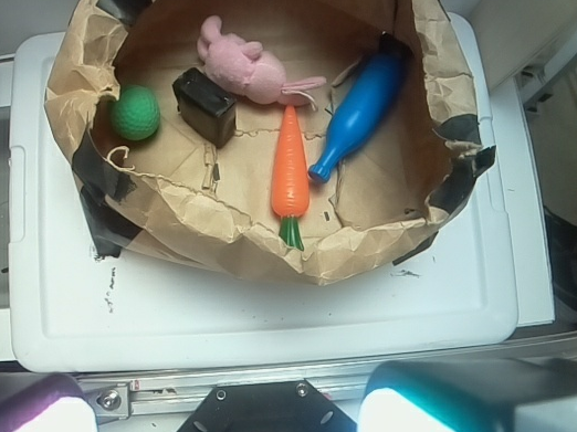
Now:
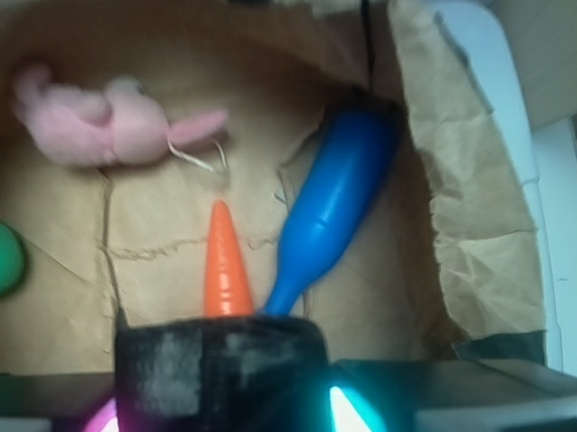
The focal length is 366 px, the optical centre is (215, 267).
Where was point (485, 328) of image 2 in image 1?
[448, 116]
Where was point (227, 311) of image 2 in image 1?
[291, 166]
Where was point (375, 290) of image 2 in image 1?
[385, 173]
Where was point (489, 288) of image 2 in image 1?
[450, 97]
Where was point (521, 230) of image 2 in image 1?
[464, 73]
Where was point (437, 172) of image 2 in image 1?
[426, 43]
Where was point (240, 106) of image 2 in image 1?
[308, 52]
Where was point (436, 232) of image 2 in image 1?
[425, 73]
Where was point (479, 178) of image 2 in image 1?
[444, 47]
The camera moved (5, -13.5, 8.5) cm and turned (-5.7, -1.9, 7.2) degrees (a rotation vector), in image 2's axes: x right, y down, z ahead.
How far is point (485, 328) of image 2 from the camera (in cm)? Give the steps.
In image 1: (448, 116)
Lens distortion: too large to triangulate
Depth by eye ≈ 9.4 cm
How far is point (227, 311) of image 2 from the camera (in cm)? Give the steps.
In image 1: (291, 166)
Lens distortion: small
Corrected for the turn = (291, 166) rotated by (5.7, 1.9, -7.2) degrees = (290, 115)
Parallax in y = 115 - 311 = -196 px
Pixels from centre = 115 - 267 = -152 px
Depth = (focal length * move down - pixels from centre * move ahead) / parallax = (366 * (-13.5) - (-152) * 8.5) / (-196) = (-4941 - (-1292)) / (-196) = -3649 / (-196) = 18.6 cm
